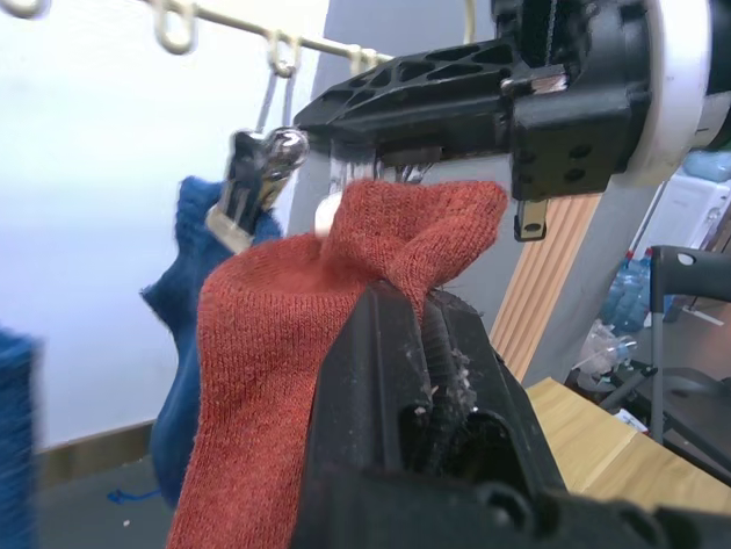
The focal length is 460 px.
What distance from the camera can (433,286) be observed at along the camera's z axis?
93 millimetres

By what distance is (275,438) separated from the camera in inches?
3.68

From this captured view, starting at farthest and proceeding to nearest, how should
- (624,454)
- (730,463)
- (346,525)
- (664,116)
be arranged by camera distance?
(730,463)
(624,454)
(664,116)
(346,525)

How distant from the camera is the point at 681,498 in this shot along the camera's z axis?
39.3 cm

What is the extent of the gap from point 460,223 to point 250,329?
0.172 feet

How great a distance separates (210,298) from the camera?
0.11 m

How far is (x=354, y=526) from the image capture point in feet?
0.15

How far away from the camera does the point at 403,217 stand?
0.368ft

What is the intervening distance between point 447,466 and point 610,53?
0.335 feet

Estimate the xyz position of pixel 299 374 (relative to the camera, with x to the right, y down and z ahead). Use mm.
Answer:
(-14, 22, 100)

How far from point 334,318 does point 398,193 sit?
3.5 centimetres

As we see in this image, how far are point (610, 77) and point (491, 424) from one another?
92 mm

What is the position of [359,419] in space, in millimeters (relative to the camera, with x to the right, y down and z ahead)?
(-1, 19, 60)

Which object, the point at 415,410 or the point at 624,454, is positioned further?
the point at 624,454

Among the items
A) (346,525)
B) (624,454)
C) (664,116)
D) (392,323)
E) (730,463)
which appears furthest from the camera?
(730,463)

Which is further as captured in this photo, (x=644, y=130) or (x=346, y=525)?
(x=644, y=130)

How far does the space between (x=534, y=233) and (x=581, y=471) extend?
34.4cm

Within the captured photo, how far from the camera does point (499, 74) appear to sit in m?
0.12

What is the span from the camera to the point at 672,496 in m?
0.39

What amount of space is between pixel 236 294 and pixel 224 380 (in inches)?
0.77

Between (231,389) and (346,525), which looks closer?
(346,525)

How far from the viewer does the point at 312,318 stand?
0.10 meters

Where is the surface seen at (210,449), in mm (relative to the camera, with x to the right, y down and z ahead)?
(-33, 38, 98)
